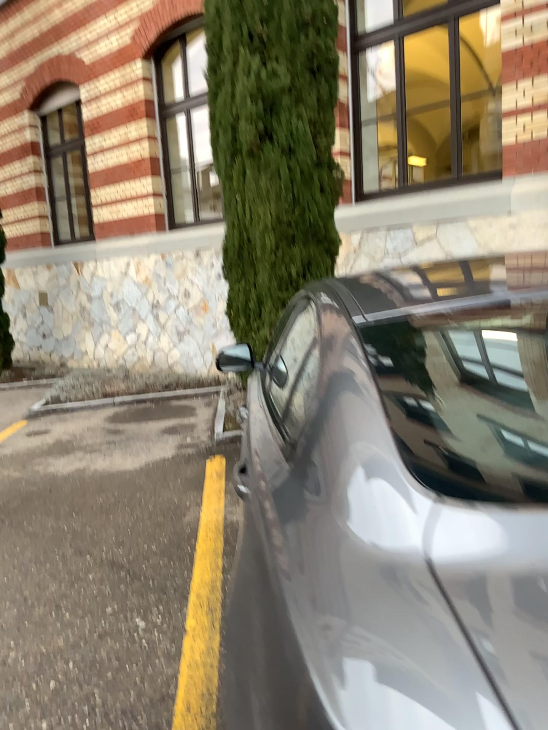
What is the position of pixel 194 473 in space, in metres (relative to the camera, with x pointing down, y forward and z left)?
(0.84, 4.37, 0.57)

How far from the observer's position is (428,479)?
0.86 meters

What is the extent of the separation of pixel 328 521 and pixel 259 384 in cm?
108

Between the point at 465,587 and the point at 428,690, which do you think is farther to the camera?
the point at 465,587

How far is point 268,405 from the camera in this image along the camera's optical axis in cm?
175

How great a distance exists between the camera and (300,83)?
15.7ft

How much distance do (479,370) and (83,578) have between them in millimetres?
2463

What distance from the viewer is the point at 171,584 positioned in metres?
2.85

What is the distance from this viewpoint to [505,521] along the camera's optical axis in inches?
30.1

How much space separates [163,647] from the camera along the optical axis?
2.34m

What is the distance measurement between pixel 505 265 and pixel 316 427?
63 centimetres

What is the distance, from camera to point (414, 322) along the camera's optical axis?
1305mm

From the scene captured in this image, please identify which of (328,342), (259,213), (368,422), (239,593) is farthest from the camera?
(259,213)

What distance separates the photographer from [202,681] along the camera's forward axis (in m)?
2.10

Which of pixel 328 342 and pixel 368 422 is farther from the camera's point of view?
pixel 328 342

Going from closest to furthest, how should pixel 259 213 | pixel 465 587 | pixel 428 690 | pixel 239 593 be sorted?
1. pixel 428 690
2. pixel 465 587
3. pixel 239 593
4. pixel 259 213

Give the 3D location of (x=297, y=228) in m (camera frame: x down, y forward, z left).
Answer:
(-1.05, 4.93, -0.20)

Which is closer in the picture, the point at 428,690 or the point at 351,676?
the point at 428,690

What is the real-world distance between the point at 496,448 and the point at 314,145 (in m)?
4.32

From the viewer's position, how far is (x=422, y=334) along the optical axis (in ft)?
4.12

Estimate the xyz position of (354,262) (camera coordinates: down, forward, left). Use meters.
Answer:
(-0.28, 1.82, -0.24)

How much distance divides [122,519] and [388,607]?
3.21 metres

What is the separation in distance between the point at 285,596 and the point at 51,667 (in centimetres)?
184
